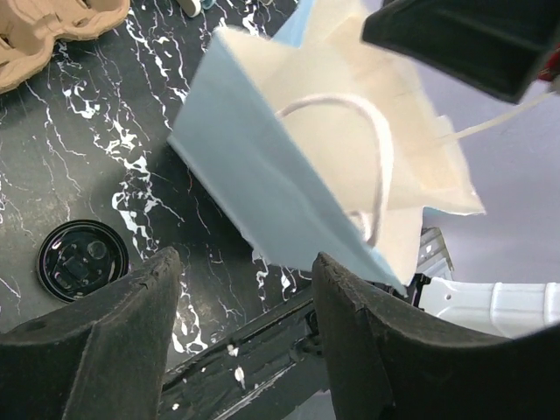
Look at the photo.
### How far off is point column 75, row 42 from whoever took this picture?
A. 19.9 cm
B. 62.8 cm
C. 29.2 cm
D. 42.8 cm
D

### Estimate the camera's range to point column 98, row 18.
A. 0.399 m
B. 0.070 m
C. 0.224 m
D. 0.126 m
A

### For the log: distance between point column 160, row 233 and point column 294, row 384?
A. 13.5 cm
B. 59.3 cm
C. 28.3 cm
C

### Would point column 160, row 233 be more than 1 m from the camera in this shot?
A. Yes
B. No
B

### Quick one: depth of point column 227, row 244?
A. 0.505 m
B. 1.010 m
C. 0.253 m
A

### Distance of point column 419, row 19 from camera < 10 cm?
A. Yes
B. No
B

